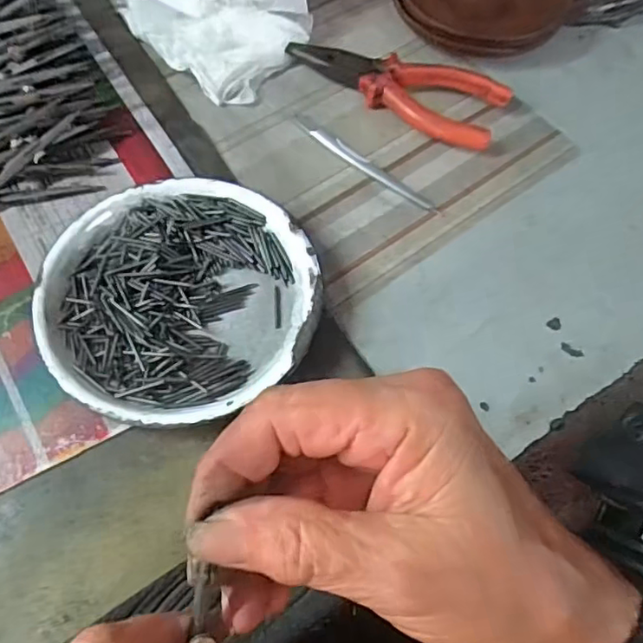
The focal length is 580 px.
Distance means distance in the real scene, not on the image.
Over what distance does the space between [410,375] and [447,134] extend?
233 millimetres

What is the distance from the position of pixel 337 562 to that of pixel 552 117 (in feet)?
1.09

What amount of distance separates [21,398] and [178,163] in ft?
0.51

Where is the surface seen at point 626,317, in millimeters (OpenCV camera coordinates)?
(161, -2, 308)

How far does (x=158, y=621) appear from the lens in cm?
15.9

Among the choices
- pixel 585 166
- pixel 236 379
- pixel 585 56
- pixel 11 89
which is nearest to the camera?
pixel 236 379

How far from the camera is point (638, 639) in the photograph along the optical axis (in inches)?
6.28

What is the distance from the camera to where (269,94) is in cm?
36.6

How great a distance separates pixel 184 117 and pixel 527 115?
214mm

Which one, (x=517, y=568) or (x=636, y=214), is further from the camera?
(x=636, y=214)

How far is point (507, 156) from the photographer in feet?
1.17

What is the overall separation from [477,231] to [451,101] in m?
0.10

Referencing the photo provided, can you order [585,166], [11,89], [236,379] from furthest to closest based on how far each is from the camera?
[585,166] → [11,89] → [236,379]

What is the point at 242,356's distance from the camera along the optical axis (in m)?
0.28

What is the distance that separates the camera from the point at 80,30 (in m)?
0.38

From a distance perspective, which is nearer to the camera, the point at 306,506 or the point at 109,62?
the point at 306,506

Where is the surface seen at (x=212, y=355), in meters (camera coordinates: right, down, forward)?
(-0.051, 0.016, 0.274)

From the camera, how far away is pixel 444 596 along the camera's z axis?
0.462ft

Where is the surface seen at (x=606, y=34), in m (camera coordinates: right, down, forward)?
(0.195, -0.196, 0.409)

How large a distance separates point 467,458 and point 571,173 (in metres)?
0.26

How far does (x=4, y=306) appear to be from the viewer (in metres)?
0.29

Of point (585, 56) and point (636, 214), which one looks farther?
point (585, 56)

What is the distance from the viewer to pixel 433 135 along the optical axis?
352mm
